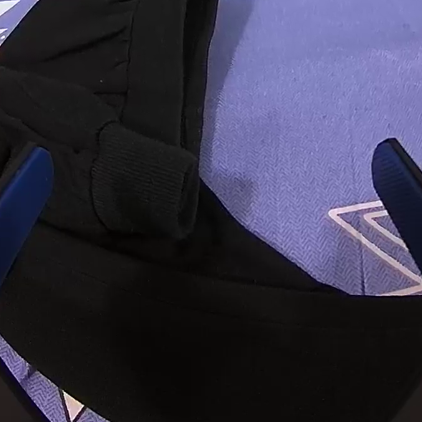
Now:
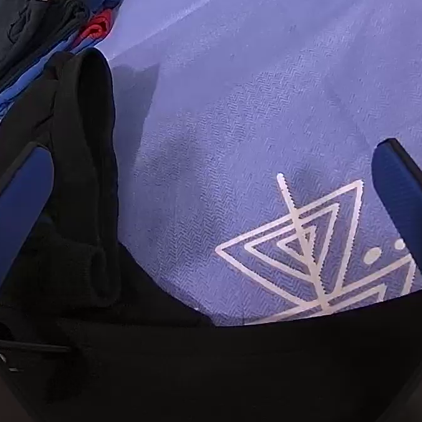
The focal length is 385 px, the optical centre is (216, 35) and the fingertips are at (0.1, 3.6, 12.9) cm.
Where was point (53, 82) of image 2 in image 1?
out of view
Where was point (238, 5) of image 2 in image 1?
out of view
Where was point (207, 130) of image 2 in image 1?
[318, 86]
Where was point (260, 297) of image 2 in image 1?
[382, 271]
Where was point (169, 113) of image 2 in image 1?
[267, 53]
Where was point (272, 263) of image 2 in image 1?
[394, 240]
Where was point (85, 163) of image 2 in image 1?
[170, 66]
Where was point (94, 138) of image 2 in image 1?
[190, 40]
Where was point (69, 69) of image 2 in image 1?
out of view
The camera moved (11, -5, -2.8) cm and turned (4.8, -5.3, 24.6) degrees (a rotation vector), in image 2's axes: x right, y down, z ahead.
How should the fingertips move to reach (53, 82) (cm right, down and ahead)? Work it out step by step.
Same point in image 1: out of view, so can't triangulate
Depth by eye: about 31.6 cm
Right of the camera: about -14.3 cm
Down from the camera: about 4.2 cm
From the fingertips = (right, down, depth) - fingertips = (-14.3, 4.2, 31.6) - (0.1, 3.6, 12.9) = (-14.4, 0.6, 18.7) cm
If I closed now, would that point be between the fingertips? no
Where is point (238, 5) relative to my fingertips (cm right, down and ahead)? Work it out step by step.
Same point in image 1: out of view, so can't triangulate
Depth by eye: about 38.0 cm
Right of the camera = (x - centre x) * depth / focal length = (238 - 216) * 38.0 / 385 = 2.2 cm
Down from the camera = (y - centre y) * depth / focal length = (5 - 35) * 38.0 / 385 = -3.0 cm
From the fingertips = (right, down, depth) - fingertips = (2.2, -3.0, 38.0) - (0.1, 3.6, 12.9) = (2.1, -6.6, 25.1) cm
If I closed now, would that point be between the fingertips? no
